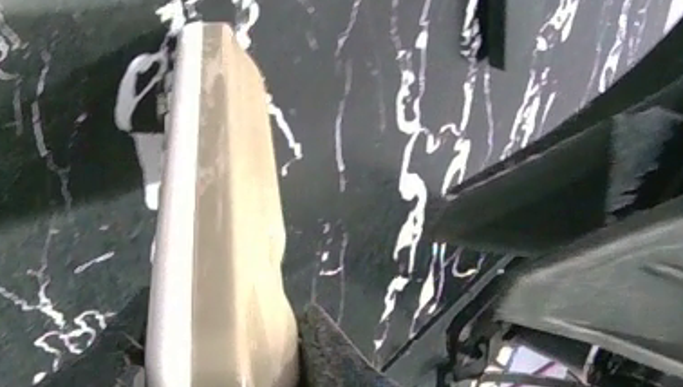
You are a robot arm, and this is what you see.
Is point (425, 78) farther from the camera than point (8, 73), or is it the other way around?
point (425, 78)
How far into the scene is point (382, 145), counting from the camera? Use centimeters. No need to be exact. Digits only.
32
What's nearer the camera in this picture, the remote @ (215, 192) or point (495, 270)?
remote @ (215, 192)
Compared to point (44, 223), how much farther from the lens is point (318, 174)? Use centimeters. No need to be exact. Digits only.
10
depth from camera for point (111, 143)
Use centimeters. No need to be exact. Digits only.
20
